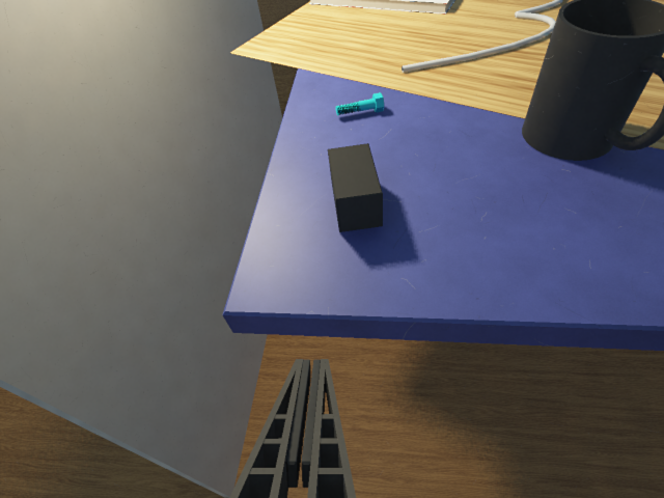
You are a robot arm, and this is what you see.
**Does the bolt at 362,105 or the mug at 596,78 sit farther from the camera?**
The bolt

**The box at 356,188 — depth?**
279 millimeters

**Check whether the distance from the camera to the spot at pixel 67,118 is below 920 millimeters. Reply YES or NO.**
YES

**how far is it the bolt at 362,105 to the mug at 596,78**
196 millimeters

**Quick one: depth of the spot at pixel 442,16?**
537 millimeters

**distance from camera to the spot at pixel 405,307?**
254 millimeters

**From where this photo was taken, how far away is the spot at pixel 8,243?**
402 millimeters

